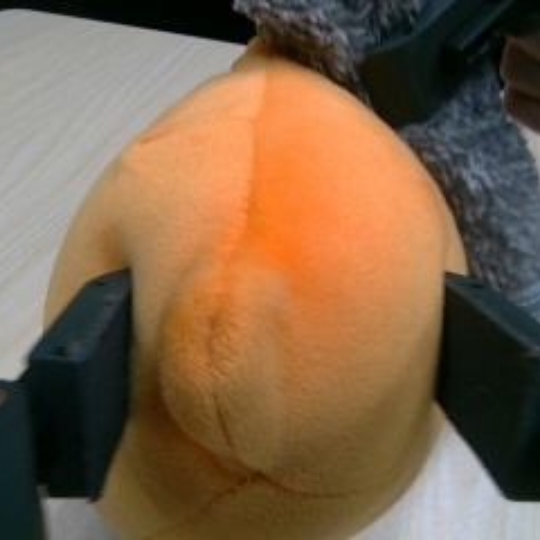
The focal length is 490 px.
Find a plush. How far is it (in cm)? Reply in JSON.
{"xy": [291, 226], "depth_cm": 7.9}
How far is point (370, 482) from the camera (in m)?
0.084
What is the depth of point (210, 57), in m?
0.446
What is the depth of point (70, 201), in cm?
28.8
